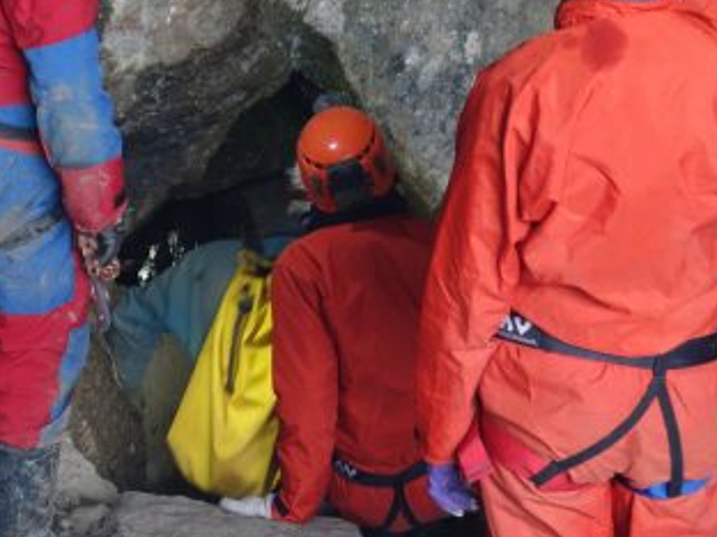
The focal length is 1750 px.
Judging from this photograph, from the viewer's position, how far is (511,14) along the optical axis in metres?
6.79

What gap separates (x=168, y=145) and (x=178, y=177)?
0.62 ft

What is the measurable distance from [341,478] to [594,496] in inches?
84.9

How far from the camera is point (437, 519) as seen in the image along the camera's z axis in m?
5.77

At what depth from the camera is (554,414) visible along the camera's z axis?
351 centimetres

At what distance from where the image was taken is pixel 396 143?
6688mm

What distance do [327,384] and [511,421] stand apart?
1.81m

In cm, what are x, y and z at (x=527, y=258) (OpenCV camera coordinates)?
(33, -2, 340)

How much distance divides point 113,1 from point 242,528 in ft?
6.31

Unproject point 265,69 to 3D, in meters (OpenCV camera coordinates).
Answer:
(-0.35, -0.74, 6.50)

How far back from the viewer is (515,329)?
11.6ft

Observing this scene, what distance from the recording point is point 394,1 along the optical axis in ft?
21.6

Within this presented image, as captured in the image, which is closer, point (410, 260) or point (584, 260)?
point (584, 260)

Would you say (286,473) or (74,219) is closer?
(74,219)

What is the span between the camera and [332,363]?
17.4 feet

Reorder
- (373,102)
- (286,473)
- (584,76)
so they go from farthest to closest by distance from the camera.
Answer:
1. (373,102)
2. (286,473)
3. (584,76)

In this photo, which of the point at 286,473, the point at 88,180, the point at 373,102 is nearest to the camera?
the point at 88,180

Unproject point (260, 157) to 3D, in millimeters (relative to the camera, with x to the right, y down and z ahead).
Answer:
(-425, -486, 7627)

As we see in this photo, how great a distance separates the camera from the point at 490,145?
3.38 m

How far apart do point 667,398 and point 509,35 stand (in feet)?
11.4

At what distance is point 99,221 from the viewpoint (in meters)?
4.56

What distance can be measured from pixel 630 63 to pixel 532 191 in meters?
0.31

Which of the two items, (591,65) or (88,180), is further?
(88,180)
